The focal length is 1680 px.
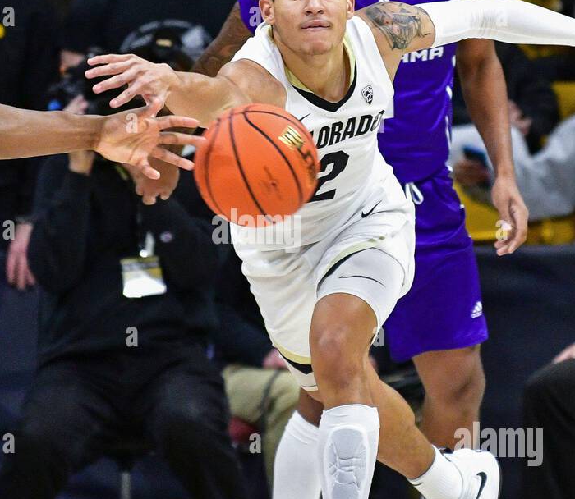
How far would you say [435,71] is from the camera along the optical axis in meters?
5.65

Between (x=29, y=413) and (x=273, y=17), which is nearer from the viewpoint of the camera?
(x=273, y=17)

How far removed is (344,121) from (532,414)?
2326mm

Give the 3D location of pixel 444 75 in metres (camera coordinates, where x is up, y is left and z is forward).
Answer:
(0.59, -0.53, 5.67)

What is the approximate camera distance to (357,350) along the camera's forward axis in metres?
4.72

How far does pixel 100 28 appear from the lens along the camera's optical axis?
7.49 metres

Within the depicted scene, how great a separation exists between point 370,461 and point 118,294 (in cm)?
208

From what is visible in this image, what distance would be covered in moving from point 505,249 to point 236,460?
4.92 ft

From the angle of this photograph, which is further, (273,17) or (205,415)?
(205,415)

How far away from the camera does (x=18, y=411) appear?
23.1 ft

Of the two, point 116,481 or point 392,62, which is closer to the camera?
point 392,62

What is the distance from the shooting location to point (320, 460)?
197 inches

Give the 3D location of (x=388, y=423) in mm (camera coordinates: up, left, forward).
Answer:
(-529, -306, 5122)

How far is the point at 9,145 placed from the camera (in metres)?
4.94

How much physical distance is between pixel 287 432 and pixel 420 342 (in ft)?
1.94

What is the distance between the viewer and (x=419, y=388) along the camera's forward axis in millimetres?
6767

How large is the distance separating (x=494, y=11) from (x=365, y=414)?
133 centimetres

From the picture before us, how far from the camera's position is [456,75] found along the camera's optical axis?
8027 mm

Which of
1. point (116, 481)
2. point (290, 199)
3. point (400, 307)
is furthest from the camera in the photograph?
point (116, 481)

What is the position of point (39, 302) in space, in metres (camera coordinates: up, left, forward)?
(-0.22, 1.03, 6.98)

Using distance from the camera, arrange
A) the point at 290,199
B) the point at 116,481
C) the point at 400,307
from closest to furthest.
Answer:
the point at 290,199, the point at 400,307, the point at 116,481

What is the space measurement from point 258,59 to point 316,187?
0.41m

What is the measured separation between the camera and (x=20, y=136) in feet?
16.2
